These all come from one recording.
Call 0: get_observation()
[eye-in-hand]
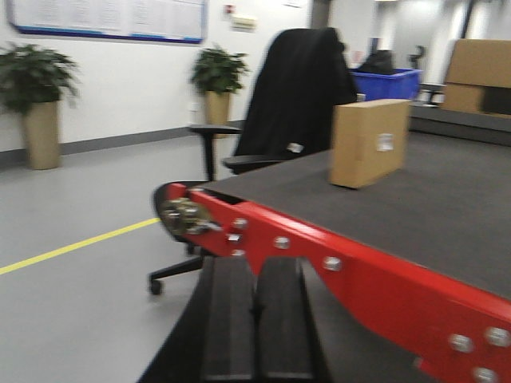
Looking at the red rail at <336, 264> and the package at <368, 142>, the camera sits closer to the red rail.
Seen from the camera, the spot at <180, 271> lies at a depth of 174 cm.
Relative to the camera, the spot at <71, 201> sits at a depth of 257 cm.
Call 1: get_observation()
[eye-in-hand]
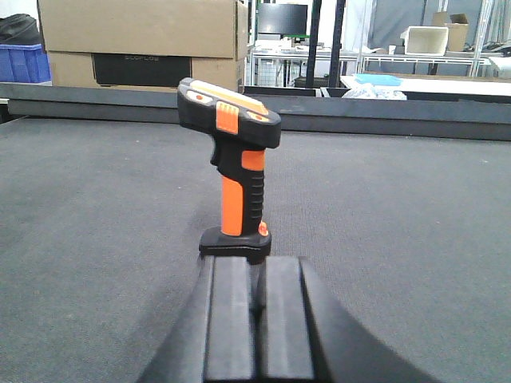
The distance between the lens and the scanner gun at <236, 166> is 39 cm.
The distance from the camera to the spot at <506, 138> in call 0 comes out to 111 cm.
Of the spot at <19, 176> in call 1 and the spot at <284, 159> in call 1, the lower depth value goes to the spot at <19, 176> in call 1.
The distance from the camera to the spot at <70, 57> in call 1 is 98 cm.
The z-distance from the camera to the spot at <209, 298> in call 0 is 9 cm.
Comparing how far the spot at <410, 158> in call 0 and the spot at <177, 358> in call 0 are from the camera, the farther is the spot at <410, 158> in call 0.
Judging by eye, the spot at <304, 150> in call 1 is 81 cm from the camera.
